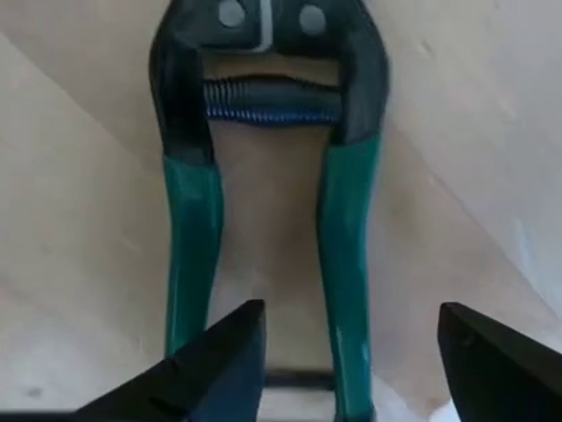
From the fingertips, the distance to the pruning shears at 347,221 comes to 2.6 centimetres.
